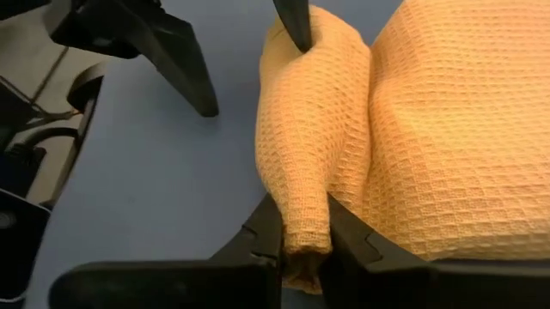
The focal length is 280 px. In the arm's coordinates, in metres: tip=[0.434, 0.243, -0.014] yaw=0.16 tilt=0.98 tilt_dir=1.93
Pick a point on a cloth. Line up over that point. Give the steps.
Cloth: at (404, 125)
Where the gripper would land: (302, 202)
Gap right in the picture ≈ 0.043 m
Gap up in the picture ≈ 0.026 m
Picture right, in the arm's axes = (cos(yaw), sin(yaw)) = (cos(0.16), sin(0.16)) = (0.987, 0.159)
Picture up, in the arm's axes = (-sin(yaw), cos(yaw)) = (-0.159, 0.987)
Move = gap right × picture right + gap up × picture up = 0.043 × (0.987, 0.159) + 0.026 × (-0.159, 0.987) = (0.038, 0.032) m
Target = tip + move = (0.434, 0.243) + (0.038, 0.032) = (0.472, 0.275) m
Length of the move = √(0.038² + 0.032²) = 0.050 m
Lined up before moving (within 0.02 m)? 0.050 ≥ 0.02, so no
